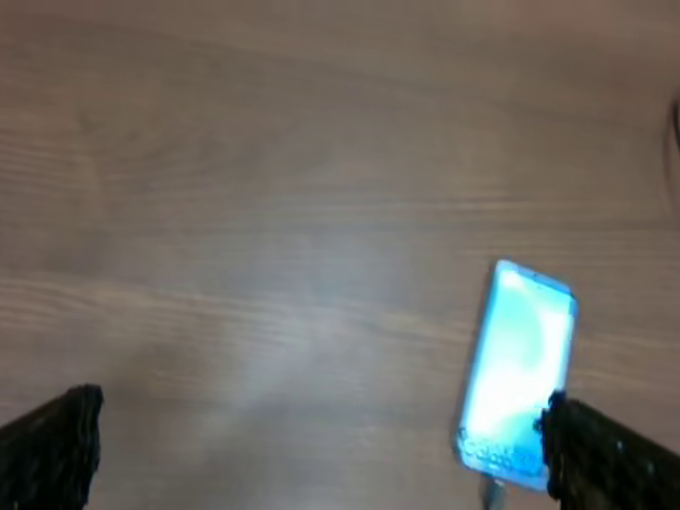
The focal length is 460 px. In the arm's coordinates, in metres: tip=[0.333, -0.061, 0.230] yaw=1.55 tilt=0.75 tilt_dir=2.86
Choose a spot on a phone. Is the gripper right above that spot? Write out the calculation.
Phone: pixel (520, 363)
Where the gripper would land: (249, 391)
Offset right in the image ≈ 0.208 m
Offset up in the image ≈ 0.022 m
Image right, in the arm's axes = (cos(yaw), sin(yaw)) = (cos(1.55), sin(1.55)) = (0.021, 1.000)
Image up, in the arm's axes = (-sin(yaw), cos(yaw)) = (-1.000, 0.021)
Move = offset right · image right + offset up · image up = 0.208 · (0.021, 1.000) + 0.022 · (-1.000, 0.021) = (-0.018, 0.208) m
Target = tip + move = (0.333, -0.061) + (-0.018, 0.208) = (0.315, 0.147) m
Length of the move = √((-0.018)² + 0.208²) = 0.209 m
Lined up (within 0.02 m)? 0.209 ≥ 0.02, so no
